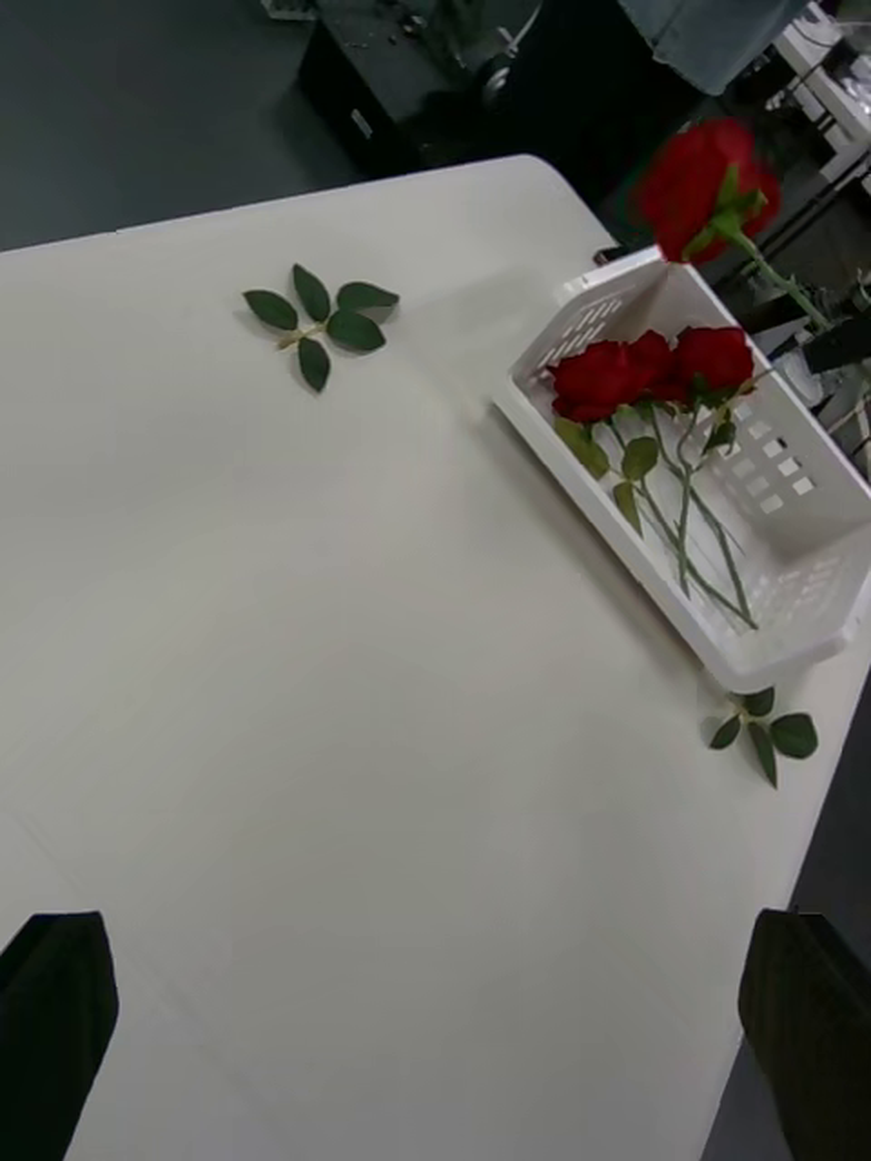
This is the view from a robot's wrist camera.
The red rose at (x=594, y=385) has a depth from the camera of 62.8 centimeters.
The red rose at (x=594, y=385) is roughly 7.1 centimeters across.
